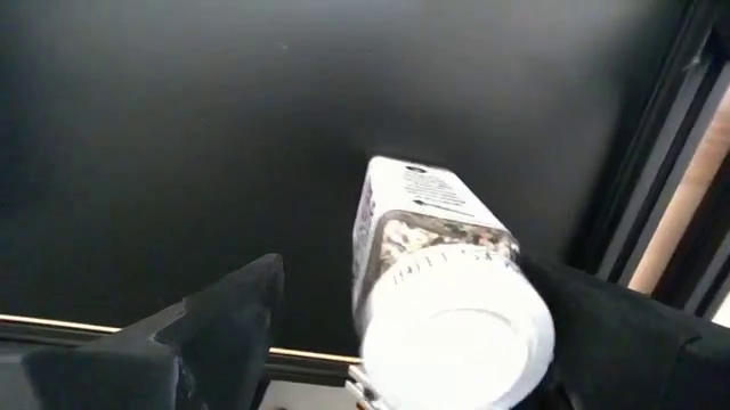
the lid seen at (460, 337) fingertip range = 4 centimetres
